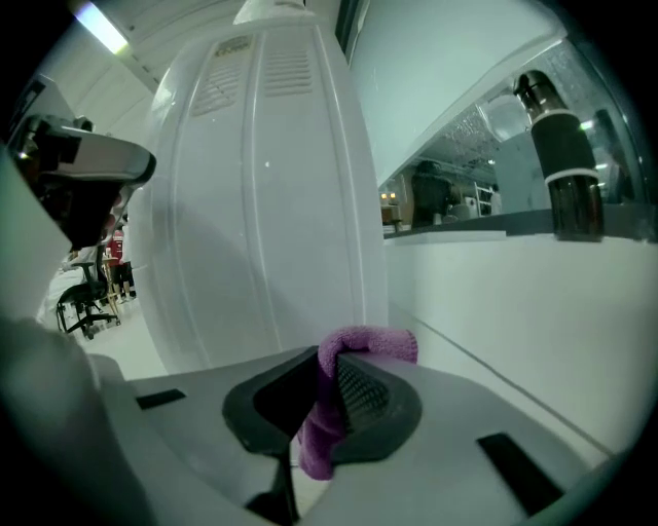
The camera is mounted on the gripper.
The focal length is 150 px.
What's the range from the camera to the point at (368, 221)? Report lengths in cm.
12.8 cm.

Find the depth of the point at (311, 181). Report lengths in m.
0.117 m.

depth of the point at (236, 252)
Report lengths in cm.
11.7 cm.

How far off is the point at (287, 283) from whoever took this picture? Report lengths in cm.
12.5 cm.

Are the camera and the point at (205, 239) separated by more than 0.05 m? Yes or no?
Yes.

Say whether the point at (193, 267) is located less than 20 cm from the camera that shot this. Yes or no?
Yes.

